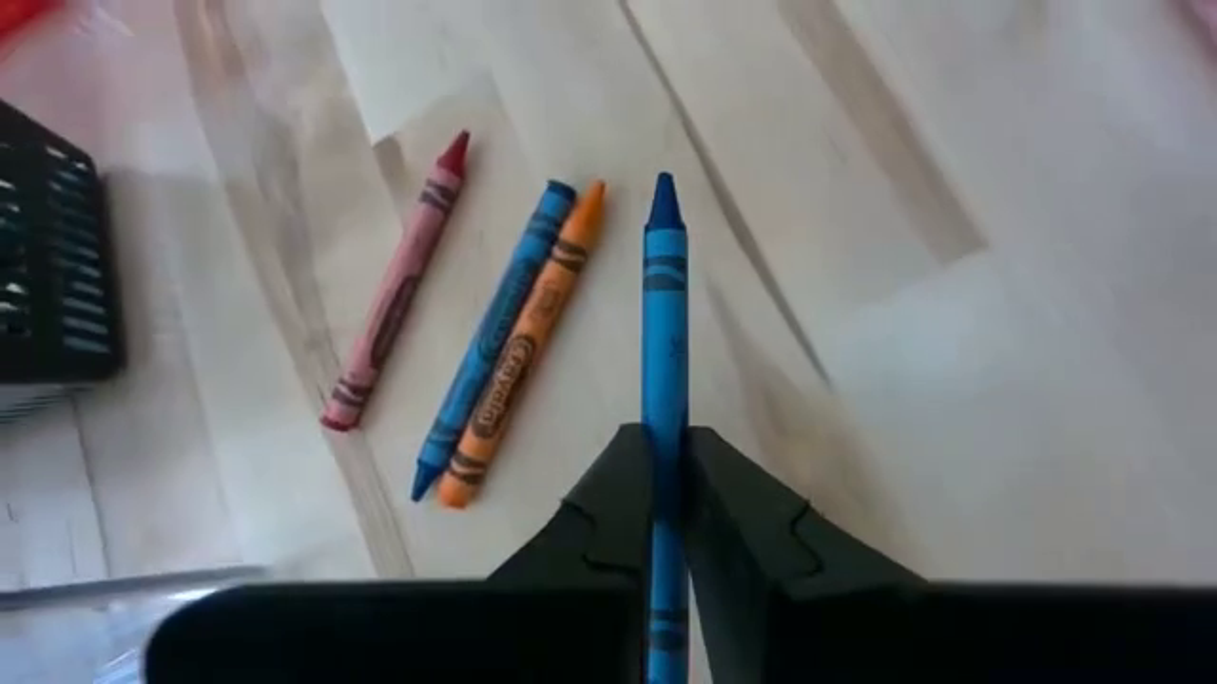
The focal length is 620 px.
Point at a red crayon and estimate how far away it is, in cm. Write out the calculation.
Position in the image: (442, 189)
Opposite edges: (335, 430), (466, 131)
Size in the image = sqrt((466 - 335)^2 + (430 - 131)^2) = 326 px
True size ≈ 9.2 cm
Distance = focal length * true size / size in the image = 620 * 9.2 / 326 = 17.5 cm
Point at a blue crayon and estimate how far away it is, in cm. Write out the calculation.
Position in the image: (529, 255)
Opposite edges: (413, 498), (564, 185)
Size in the image = sqrt((564 - 413)^2 + (498 - 185)^2) = 348 px
True size ≈ 9.2 cm
Distance = focal length * true size / size in the image = 620 * 9.2 / 348 = 16.4 cm
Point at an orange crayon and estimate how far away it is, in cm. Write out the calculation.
Position in the image: (580, 228)
Opposite edges: (449, 507), (601, 184)
Size in the image = sqrt((601 - 449)^2 + (507 - 184)^2) = 357 px
True size ≈ 9.2 cm
Distance = focal length * true size / size in the image = 620 * 9.2 / 357 = 16.0 cm
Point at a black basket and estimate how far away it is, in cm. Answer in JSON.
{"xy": [61, 322], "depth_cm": 18.9}
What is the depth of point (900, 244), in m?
0.139
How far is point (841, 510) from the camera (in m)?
0.136
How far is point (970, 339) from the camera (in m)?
0.133
